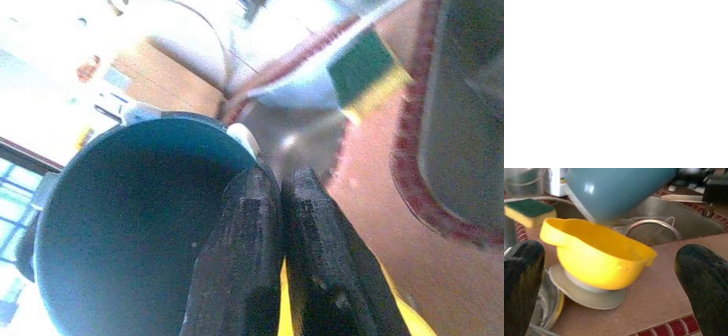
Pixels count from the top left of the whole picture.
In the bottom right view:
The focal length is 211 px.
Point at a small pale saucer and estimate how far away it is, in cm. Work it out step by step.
Position in the image: (584, 293)
Opposite edges: (549, 276), (621, 303)
Span in the image = sqrt((621 - 549)^2 + (303 - 276)^2) = 77 px
True span: about 8.8 cm
Distance from the camera = focal length * true span / span in the image = 211 * 8.8 / 77 = 24.1 cm
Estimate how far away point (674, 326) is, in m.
0.225
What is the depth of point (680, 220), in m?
0.630
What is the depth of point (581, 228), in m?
0.269
